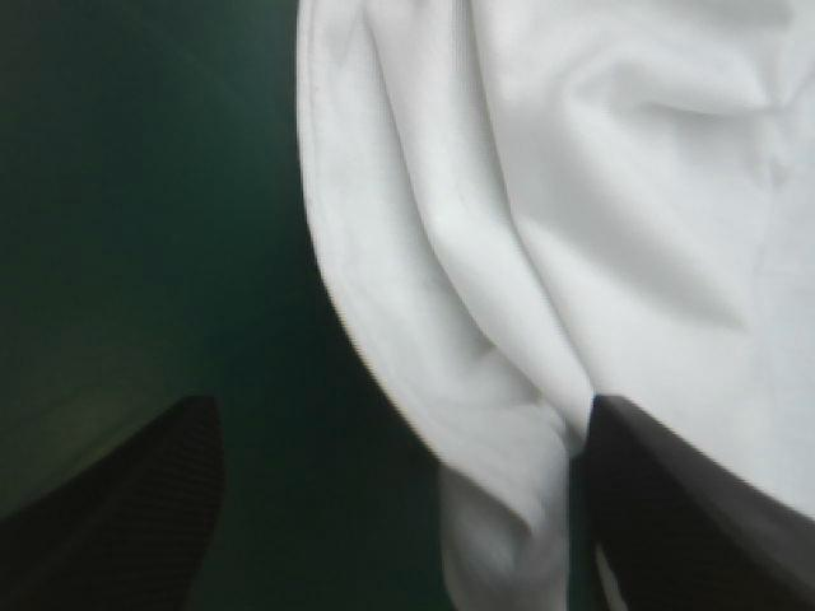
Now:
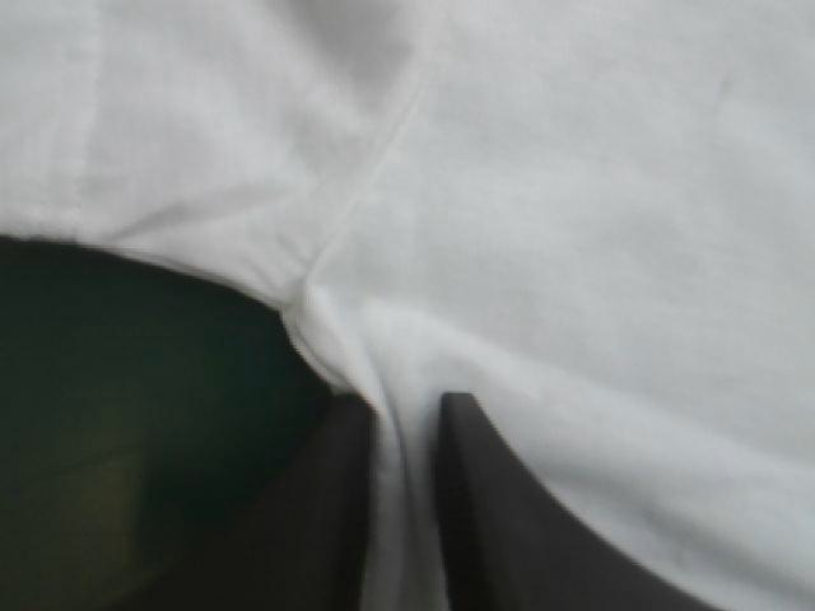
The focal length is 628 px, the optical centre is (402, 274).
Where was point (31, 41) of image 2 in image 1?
out of view
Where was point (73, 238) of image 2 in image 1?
out of view
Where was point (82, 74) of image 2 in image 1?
out of view
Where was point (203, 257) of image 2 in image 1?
out of view
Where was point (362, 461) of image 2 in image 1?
on the gripper
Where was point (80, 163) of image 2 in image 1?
out of view
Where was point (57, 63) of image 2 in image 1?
out of view
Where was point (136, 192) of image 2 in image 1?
out of view
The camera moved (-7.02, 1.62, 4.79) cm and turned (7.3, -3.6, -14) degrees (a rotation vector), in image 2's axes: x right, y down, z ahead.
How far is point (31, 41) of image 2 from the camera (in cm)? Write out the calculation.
Match in image 1: out of view, so can't triangulate
Depth ≈ 11.2 cm
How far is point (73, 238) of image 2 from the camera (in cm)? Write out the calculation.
Match in image 1: out of view, so can't triangulate
Depth ≈ 11.2 cm
